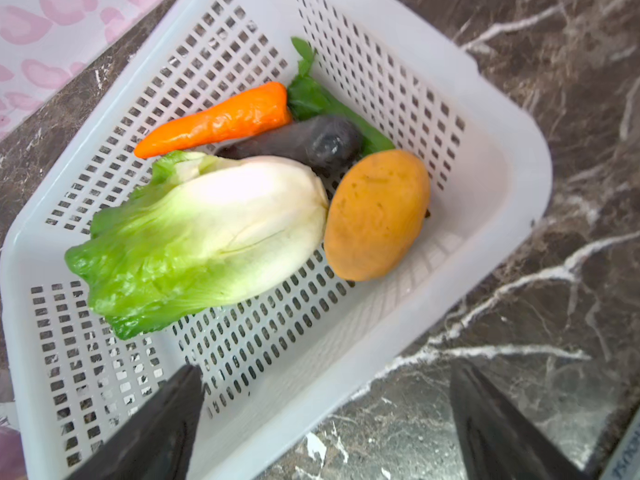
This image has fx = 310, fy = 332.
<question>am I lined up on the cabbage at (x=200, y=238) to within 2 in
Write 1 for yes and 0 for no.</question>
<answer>0</answer>
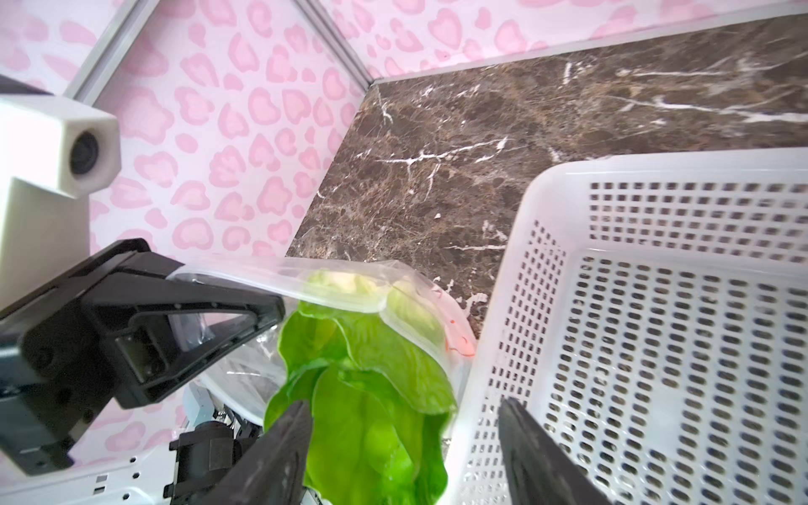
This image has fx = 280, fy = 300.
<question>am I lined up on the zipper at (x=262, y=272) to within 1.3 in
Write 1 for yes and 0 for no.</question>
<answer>0</answer>
